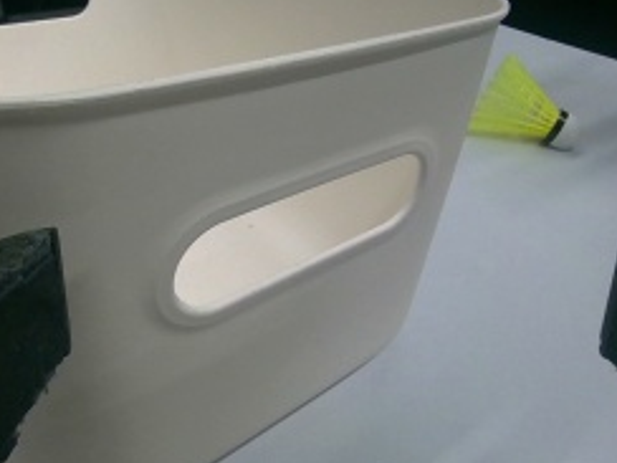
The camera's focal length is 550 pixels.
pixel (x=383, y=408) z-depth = 22.5 cm.
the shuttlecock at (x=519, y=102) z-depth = 41.3 cm.
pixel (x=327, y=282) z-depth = 17.6 cm.
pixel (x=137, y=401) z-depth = 14.6 cm.
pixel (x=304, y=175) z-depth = 14.0 cm.
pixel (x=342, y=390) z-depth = 23.0 cm.
